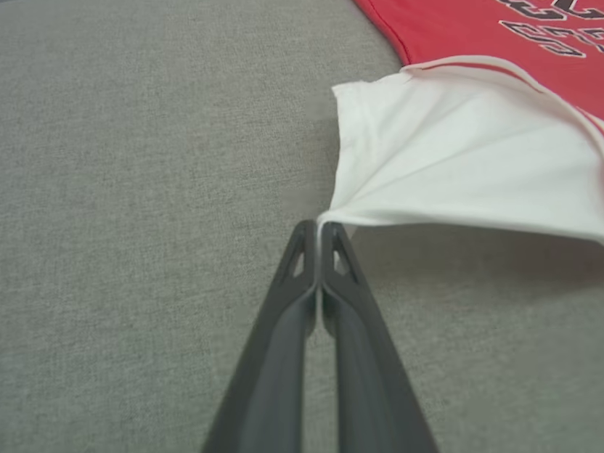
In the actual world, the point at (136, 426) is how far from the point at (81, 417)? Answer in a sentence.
Measured in 3D, the distance from the point at (136, 426) to the point at (81, 417) is 2.2 cm.
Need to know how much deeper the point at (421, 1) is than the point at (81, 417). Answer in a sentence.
The offset in depth of the point at (421, 1) relative to the point at (81, 417) is 14.5 cm.
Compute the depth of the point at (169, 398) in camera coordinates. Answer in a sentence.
Relative to the camera, the point at (169, 398) sits at a depth of 14.5 cm.
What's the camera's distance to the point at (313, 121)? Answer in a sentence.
Along the camera's viewing axis, the point at (313, 121) is 21.3 cm out.
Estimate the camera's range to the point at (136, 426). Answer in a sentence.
In camera coordinates, the point at (136, 426) has a depth of 14.1 cm.
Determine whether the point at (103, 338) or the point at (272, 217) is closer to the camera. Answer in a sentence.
Between the point at (103, 338) and the point at (272, 217), the one more in the foreground is the point at (103, 338).
